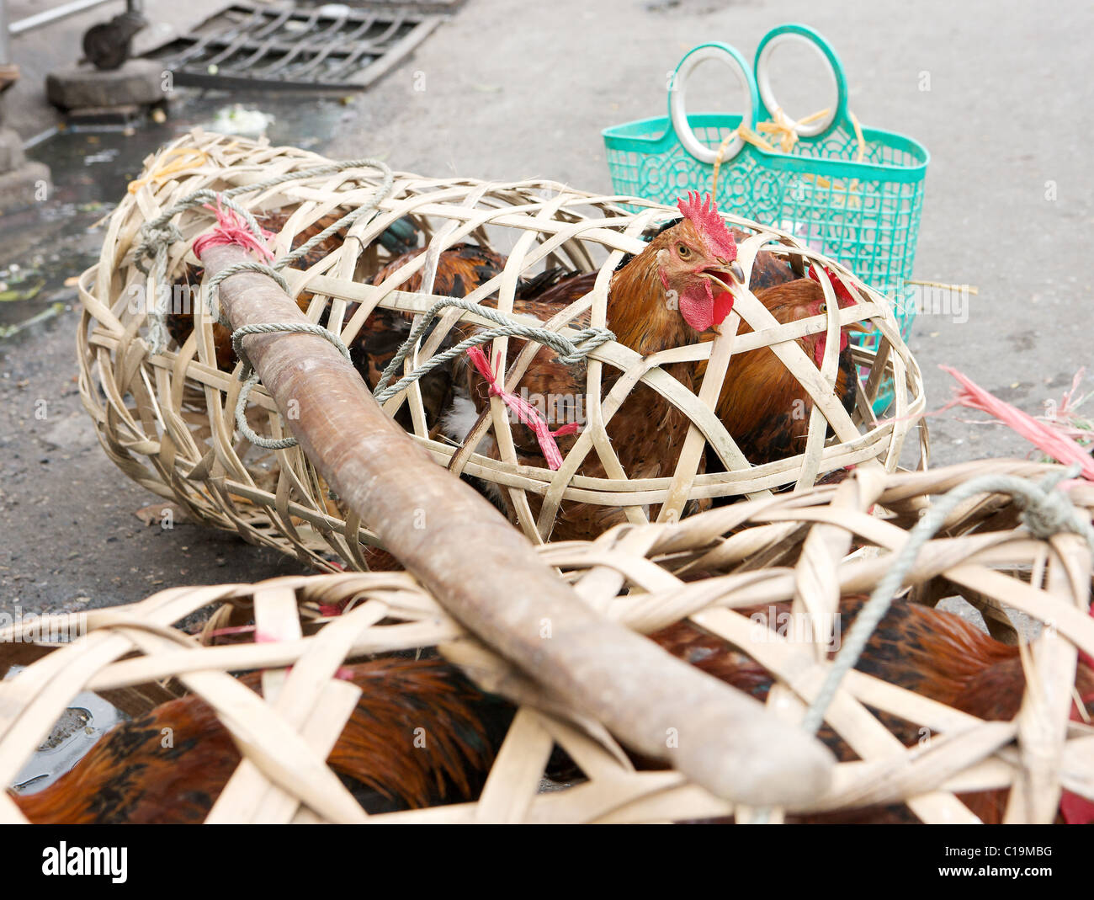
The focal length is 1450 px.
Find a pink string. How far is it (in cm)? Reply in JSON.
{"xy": [524, 412], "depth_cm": 107.8}
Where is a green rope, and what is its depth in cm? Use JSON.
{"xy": [485, 336], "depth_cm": 104.0}
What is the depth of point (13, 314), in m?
1.862
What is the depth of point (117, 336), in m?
1.223
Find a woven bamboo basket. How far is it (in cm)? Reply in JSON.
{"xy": [340, 289], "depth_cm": 113.5}
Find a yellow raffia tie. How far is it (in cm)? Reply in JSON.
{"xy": [786, 144], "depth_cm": 157.8}
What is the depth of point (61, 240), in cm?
212.5
